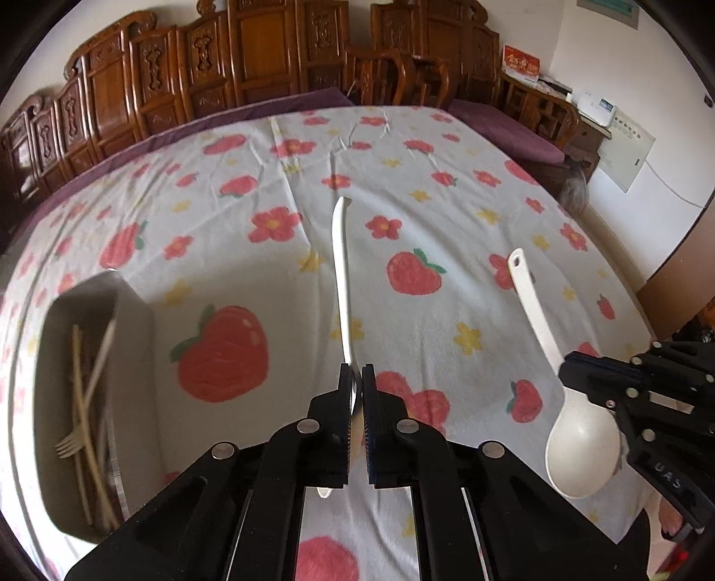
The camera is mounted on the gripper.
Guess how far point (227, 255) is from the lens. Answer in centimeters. 23 cm
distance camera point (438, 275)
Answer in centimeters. 23 cm
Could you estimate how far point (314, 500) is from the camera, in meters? 0.14 m
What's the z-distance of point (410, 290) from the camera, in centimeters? 22 cm
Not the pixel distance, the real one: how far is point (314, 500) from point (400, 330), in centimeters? 13 cm
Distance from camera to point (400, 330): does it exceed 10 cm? Yep
